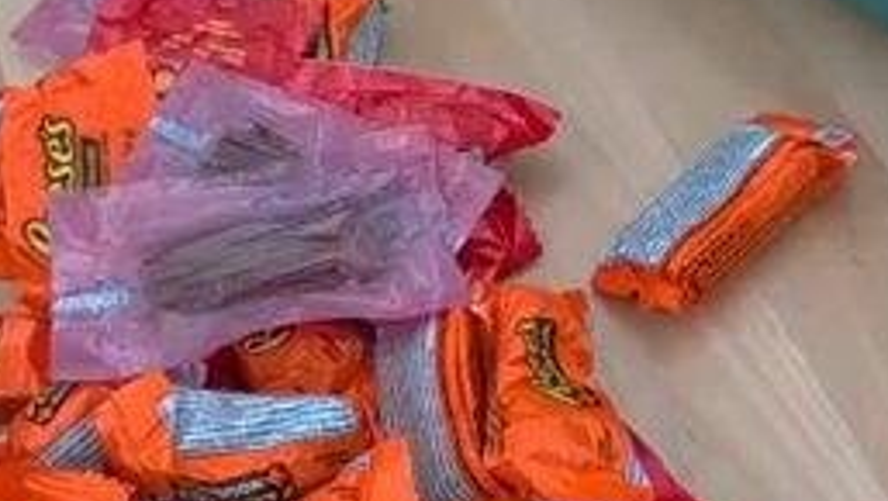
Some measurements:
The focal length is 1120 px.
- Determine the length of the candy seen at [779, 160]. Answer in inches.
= 2.7
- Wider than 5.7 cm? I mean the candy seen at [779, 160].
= No.
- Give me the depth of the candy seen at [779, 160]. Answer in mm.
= 291
